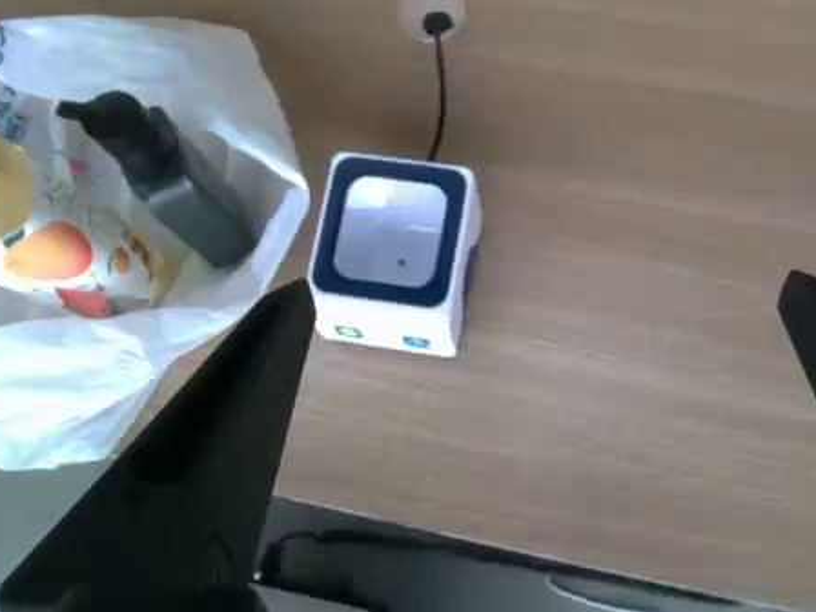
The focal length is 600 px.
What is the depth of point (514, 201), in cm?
44.3
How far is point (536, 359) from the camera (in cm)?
40.5
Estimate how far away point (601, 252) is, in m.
0.429
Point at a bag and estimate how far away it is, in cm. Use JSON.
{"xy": [35, 376], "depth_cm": 34.4}
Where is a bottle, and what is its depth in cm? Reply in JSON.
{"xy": [8, 224], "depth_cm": 31.4}
